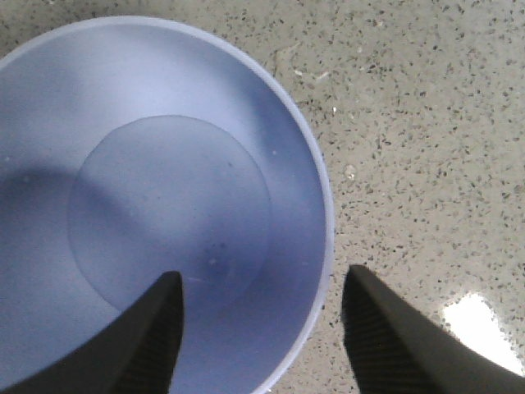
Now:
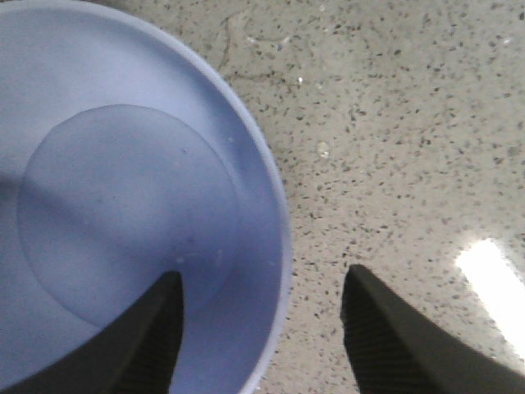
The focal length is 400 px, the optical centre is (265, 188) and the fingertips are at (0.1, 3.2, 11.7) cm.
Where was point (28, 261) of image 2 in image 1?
[72, 249]
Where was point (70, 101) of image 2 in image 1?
[133, 107]
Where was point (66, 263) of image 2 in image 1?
[106, 254]
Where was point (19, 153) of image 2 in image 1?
[79, 148]
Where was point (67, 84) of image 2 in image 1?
[133, 93]
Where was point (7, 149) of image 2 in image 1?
[69, 144]
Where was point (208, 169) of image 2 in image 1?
[249, 181]
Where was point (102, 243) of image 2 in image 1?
[142, 238]
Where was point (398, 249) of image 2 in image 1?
[411, 268]
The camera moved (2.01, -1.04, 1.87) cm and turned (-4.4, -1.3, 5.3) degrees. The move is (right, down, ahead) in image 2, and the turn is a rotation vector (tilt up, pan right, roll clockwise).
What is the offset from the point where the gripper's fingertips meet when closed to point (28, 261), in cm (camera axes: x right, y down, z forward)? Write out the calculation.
In image 1: (72, 249)
Lens distortion: small
With the camera's turn undone = (72, 249) rotated by (4.4, 1.3, -5.3) degrees = (90, 234)
Disparity in x = 90 - 28 = 62 px
Pixels from centre = 90 - 265 = -175 px
Depth = (focal length * move right - pixels from centre * move ahead) / disparity = (400 * 2.01 - (-175) * 1.87) / 62 = (804 - (-327.25)) / 62 = 1131.25 / 62 = 18.2 cm
Right of the camera = (x - centre x) * depth / focal length = (28 - 265) * 18.2 / 400 = -10.8 cm
Down from the camera = (y - centre y) * depth / focal length = (261 - 188) * 18.2 / 400 = 3.3 cm
From the fingertips = (right, down, depth) - fingertips = (-10.8, 3.3, 18.2) - (0.1, 3.2, 11.7) = (-10.9, 0.1, 6.5) cm
Between the fingers? no
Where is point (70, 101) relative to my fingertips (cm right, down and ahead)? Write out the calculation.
In image 1: (133, 107)
Lens distortion: small
With the camera's turn undone = (133, 107) rotated by (4.4, 1.3, -5.3) degrees = (132, 88)
Disparity in x = 132 - 70 = 62 px
Pixels from centre = 132 - 265 = -133 px
Depth = (focal length * move right - pixels from centre * move ahead) / disparity = (400 * 2.01 - (-133) * 1.87) / 62 = (804 - (-248.71)) / 62 = 1052.71 / 62 = 17.0 cm
Right of the camera = (x - centre x) * depth / focal length = (70 - 265) * 17.0 / 400 = -8.3 cm
Down from the camera = (y - centre y) * depth / focal length = (101 - 188) * 17.0 / 400 = -3.7 cm
From the fingertips = (right, down, depth) - fingertips = (-8.3, -3.7, 17.0) - (0.1, 3.2, 11.7) = (-8.4, -6.9, 5.3) cm
Between the fingers? no
